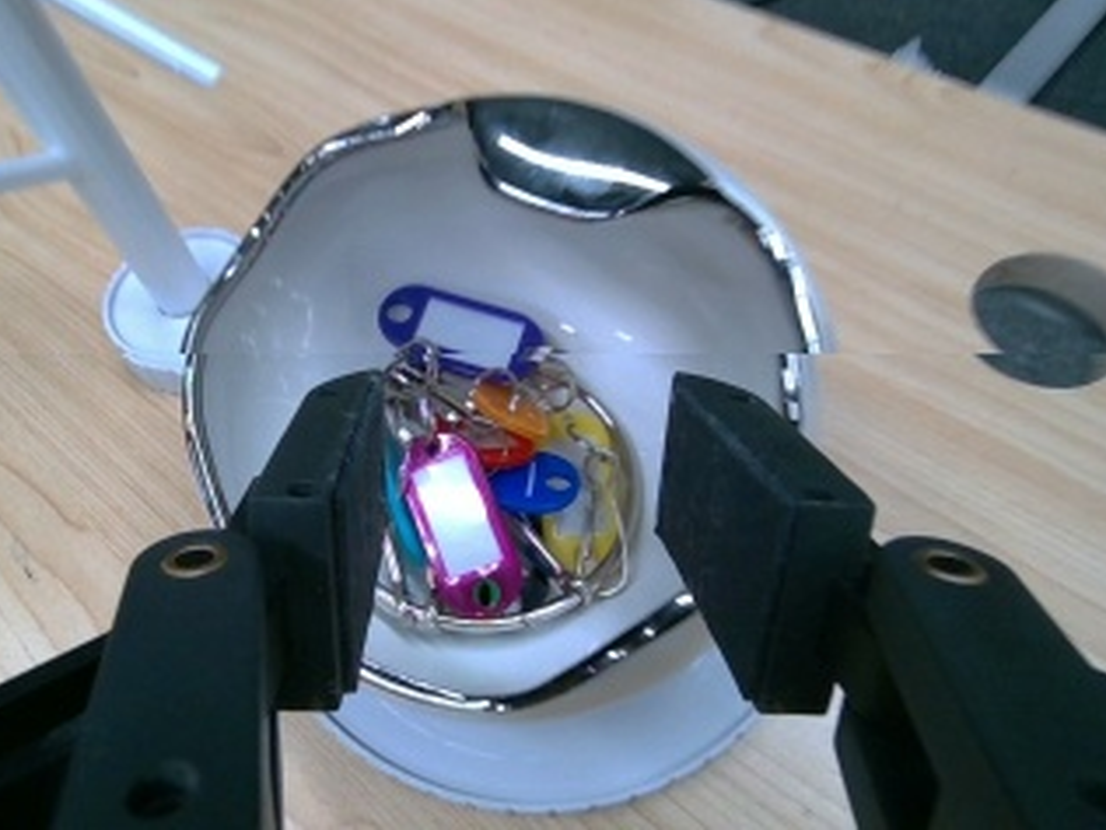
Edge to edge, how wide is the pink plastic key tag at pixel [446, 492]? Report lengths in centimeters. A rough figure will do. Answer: 2 cm
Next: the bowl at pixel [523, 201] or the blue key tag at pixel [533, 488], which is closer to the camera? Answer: the bowl
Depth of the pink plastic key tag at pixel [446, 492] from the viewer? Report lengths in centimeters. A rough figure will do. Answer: 18 cm
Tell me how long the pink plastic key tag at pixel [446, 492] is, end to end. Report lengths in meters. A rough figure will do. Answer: 0.04 m
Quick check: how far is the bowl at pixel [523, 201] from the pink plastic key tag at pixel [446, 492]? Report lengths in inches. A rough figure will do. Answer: 3 in
